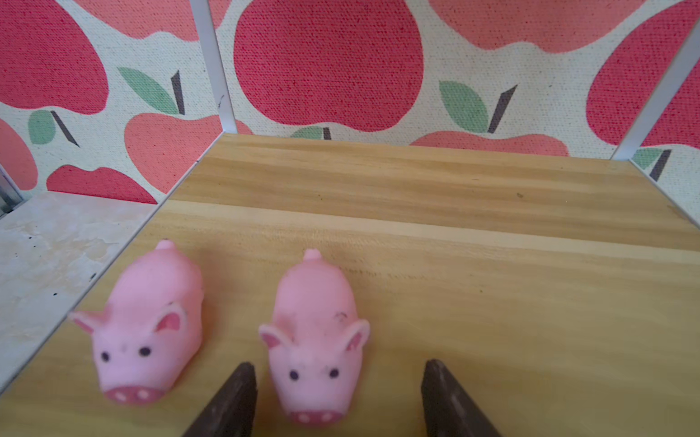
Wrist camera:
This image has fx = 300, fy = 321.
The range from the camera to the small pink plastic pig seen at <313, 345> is 9.0 cm.
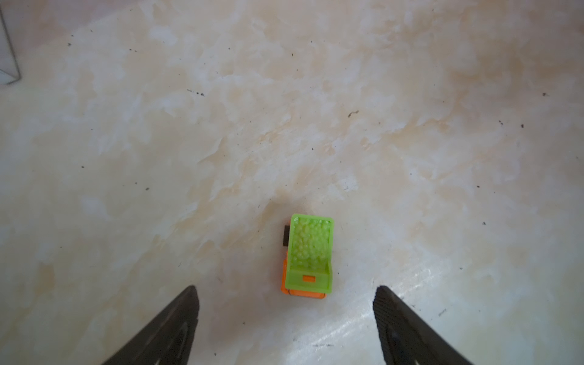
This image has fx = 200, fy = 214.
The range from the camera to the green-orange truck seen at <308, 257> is 11.7 cm.
